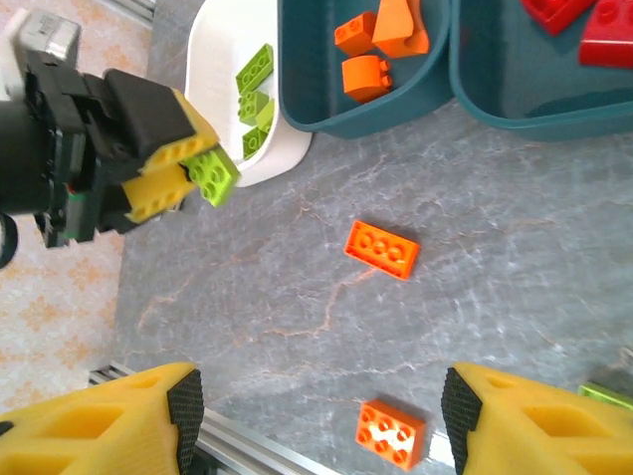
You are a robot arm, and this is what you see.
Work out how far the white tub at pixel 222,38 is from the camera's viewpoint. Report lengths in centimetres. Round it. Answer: About 50 centimeters.
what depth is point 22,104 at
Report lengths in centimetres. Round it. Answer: It's roughly 19 centimeters from the lens.
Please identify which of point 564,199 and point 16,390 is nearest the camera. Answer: Point 564,199 sits closer.
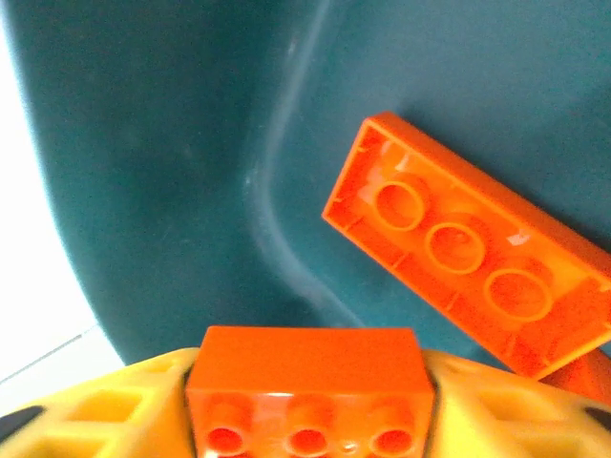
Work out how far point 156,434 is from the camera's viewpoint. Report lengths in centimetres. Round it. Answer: About 7 centimeters.
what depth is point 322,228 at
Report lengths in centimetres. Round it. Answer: It's roughly 12 centimeters from the lens.
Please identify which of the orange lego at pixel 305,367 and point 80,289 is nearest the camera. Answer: The orange lego at pixel 305,367 sits closer.
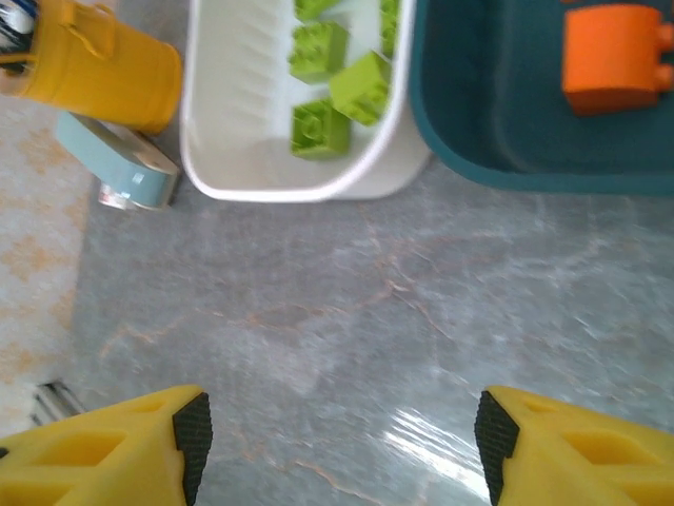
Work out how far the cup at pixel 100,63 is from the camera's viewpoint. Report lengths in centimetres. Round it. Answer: About 33 centimeters.
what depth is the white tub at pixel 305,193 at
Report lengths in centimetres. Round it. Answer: It's roughly 20 centimeters from the lens.
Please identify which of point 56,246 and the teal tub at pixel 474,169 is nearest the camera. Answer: The teal tub at pixel 474,169 sits closer.
